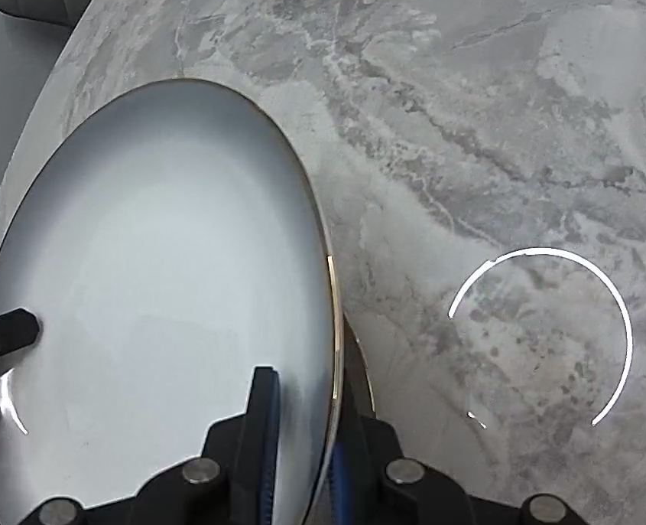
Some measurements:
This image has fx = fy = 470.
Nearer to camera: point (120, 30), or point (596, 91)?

point (596, 91)

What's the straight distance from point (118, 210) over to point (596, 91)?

8.4 inches

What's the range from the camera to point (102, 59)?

15.2 inches

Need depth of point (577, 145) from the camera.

6.8 inches

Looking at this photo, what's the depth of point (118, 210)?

7.0 inches

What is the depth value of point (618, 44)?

6.9 inches

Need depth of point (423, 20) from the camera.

9.0 inches

